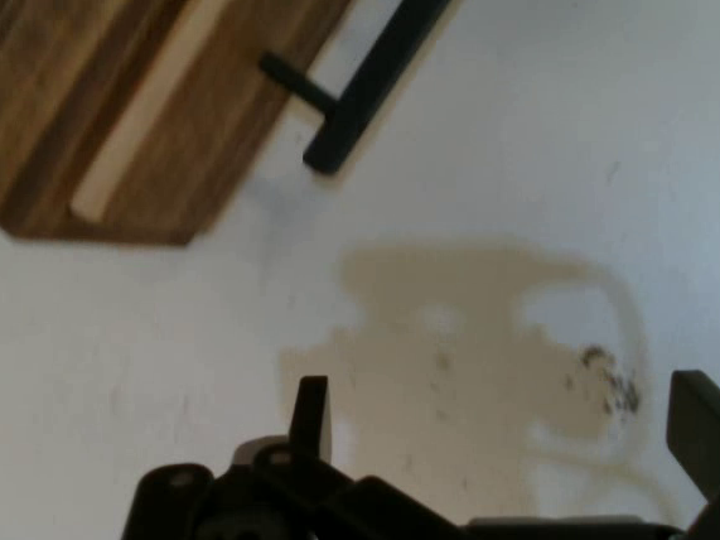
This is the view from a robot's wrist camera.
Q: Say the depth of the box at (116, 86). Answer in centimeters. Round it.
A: In this image, the depth of the box at (116, 86) is roughly 29 cm.
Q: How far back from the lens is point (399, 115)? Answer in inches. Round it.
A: Point (399, 115) has a depth from the camera of 16 in.
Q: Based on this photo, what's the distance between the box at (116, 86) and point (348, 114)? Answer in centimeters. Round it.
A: The distance of the box at (116, 86) from point (348, 114) is about 10 cm.
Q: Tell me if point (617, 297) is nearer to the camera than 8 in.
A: No
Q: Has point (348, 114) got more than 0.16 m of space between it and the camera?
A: Yes
